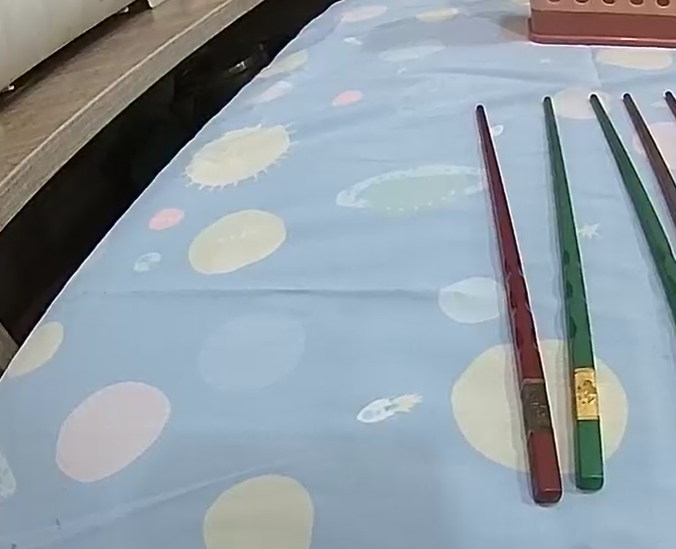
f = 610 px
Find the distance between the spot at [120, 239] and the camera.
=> 31.9 cm
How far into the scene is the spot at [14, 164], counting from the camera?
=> 28.2 cm
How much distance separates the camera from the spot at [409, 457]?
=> 17.3 cm
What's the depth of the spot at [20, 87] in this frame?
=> 43.8 cm
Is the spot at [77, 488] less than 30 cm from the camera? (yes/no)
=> yes
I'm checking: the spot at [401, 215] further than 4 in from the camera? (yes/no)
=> yes
